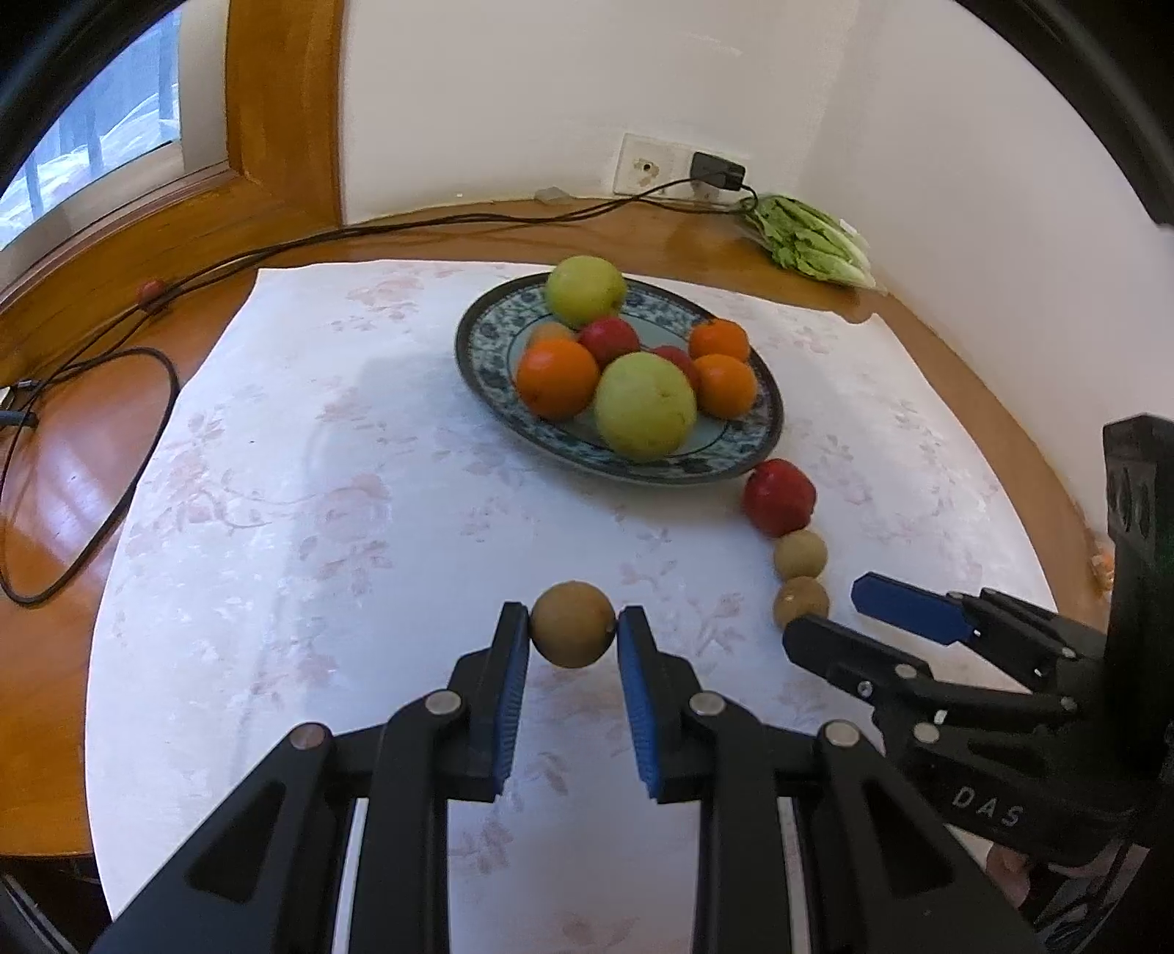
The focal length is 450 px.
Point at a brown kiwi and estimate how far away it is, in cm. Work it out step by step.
Location: (573, 624)
Opposite edges: (573, 580), (573, 668)
Apparent size = 668 - 580 = 88 px
Real size ~ 2.4 cm
Distance from the camera = focal length * real size / apparent size = 450 * 2.4 / 88 = 12.3 cm
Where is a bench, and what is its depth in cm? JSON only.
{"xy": [293, 514], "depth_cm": 15.4}
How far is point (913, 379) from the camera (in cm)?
33.4
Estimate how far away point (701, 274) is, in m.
0.374
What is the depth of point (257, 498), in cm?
15.4
